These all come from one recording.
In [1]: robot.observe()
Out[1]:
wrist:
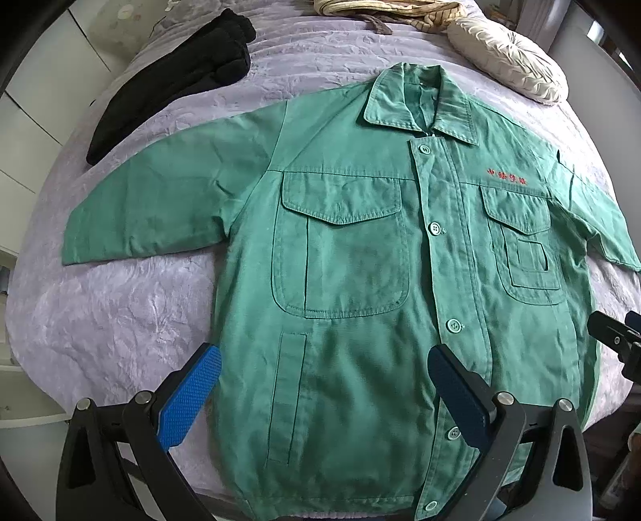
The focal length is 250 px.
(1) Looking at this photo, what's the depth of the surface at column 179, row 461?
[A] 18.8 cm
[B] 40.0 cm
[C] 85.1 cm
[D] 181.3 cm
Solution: [A]
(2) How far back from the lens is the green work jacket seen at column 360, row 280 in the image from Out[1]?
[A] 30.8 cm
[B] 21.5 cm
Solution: [B]
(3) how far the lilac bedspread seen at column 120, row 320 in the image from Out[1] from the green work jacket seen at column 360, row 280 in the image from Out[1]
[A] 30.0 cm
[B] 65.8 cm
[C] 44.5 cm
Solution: [A]
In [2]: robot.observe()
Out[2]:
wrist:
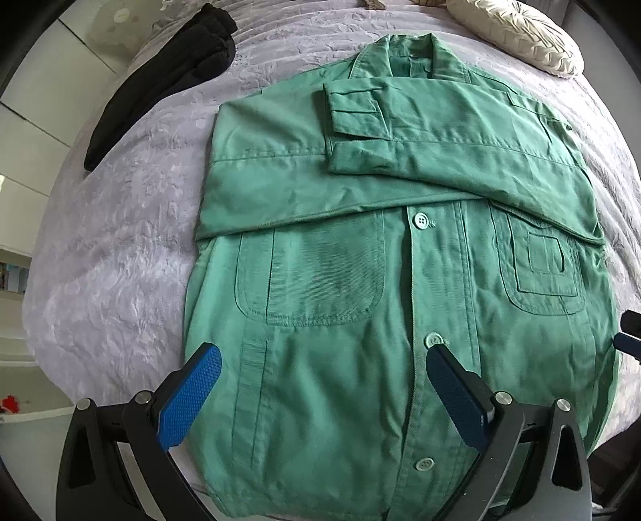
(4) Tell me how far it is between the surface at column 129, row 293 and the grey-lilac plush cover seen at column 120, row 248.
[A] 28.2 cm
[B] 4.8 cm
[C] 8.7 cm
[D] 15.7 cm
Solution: [C]
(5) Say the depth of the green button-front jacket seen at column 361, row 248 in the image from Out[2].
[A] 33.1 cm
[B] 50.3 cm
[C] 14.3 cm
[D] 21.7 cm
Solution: [D]
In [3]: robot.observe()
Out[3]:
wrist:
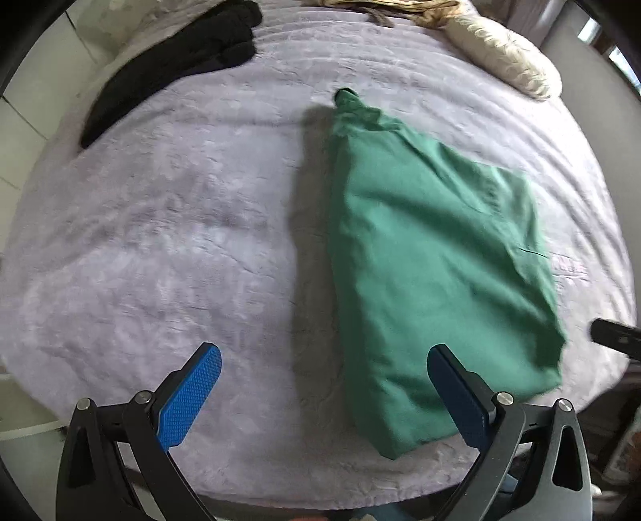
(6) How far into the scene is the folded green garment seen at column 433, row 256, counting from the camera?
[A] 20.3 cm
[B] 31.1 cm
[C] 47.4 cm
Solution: [A]
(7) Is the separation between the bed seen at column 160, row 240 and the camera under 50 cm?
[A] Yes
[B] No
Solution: [A]
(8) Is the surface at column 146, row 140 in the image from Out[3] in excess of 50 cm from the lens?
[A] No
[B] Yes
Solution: [A]
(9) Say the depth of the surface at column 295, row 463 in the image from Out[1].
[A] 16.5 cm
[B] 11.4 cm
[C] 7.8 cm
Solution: [A]
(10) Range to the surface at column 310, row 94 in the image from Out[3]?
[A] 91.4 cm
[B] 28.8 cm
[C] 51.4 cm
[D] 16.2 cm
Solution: [B]
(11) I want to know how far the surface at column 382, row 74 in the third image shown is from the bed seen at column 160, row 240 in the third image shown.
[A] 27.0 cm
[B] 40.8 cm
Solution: [B]
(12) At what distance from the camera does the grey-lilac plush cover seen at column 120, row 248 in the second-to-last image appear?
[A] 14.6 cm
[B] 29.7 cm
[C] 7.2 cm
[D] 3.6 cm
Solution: [B]
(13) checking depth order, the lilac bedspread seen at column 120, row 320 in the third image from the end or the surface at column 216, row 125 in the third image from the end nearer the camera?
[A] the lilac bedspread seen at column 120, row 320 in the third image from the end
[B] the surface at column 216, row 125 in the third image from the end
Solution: [A]
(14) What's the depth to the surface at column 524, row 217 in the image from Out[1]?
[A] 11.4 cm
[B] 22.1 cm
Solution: [B]
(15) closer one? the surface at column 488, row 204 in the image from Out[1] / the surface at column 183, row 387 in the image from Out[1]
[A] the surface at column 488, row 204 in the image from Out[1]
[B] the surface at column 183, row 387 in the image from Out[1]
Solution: [B]
